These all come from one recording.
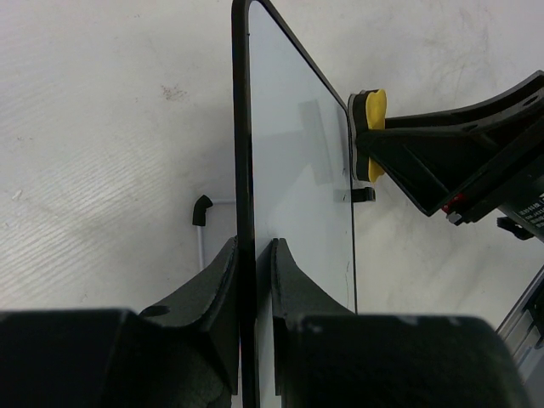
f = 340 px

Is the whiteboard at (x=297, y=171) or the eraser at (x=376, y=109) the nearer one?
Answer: the whiteboard
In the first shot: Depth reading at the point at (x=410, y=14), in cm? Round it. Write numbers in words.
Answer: thirty-nine centimetres
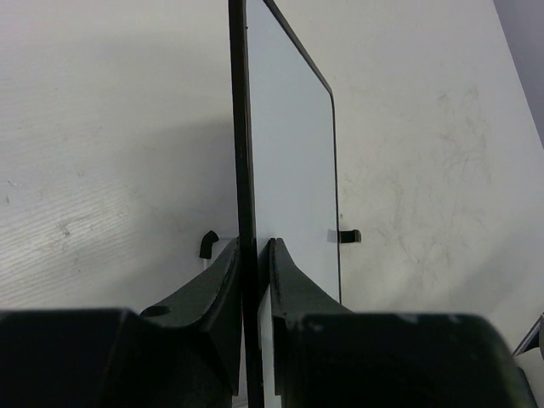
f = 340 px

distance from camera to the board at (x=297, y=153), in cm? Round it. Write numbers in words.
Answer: nineteen centimetres
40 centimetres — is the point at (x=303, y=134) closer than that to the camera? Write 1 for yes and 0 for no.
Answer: 1
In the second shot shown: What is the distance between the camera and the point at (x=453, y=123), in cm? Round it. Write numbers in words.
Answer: fifty-two centimetres
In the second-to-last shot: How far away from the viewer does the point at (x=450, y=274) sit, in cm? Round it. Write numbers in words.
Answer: forty centimetres
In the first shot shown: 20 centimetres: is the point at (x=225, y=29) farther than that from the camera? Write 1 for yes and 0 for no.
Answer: 1
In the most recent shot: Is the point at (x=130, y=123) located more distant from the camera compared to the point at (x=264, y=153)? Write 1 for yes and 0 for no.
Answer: 1
